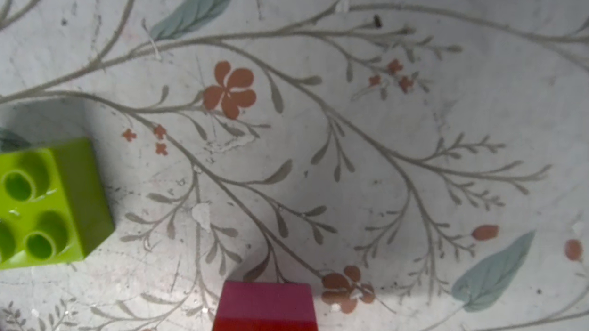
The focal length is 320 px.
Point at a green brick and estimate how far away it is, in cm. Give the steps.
Pixel: (29, 204)
Endpoints: (18, 150), (39, 265)
Apparent span = sqrt((39 - 18)^2 + (265 - 150)^2) = 117 px
Actual span: about 3.0 cm
Depth = focal length * actual span / apparent span = 320 * 3.0 / 117 = 8.2 cm
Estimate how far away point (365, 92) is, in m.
0.095
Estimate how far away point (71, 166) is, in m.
0.092
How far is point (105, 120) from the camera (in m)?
0.100
